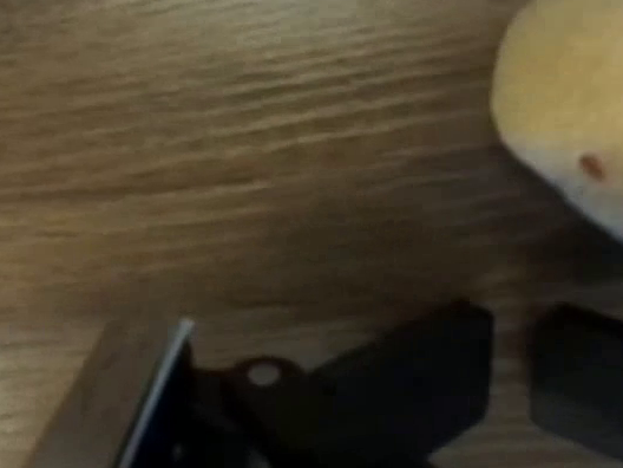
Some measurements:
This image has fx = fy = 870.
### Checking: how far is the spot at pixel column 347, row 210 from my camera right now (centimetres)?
14.2

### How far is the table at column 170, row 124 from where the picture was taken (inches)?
5.7

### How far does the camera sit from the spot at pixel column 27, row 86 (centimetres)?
14.7

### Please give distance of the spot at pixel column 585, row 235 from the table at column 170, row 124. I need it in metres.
0.071

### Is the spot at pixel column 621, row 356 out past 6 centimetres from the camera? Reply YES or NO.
YES

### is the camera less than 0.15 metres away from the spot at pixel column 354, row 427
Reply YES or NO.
YES

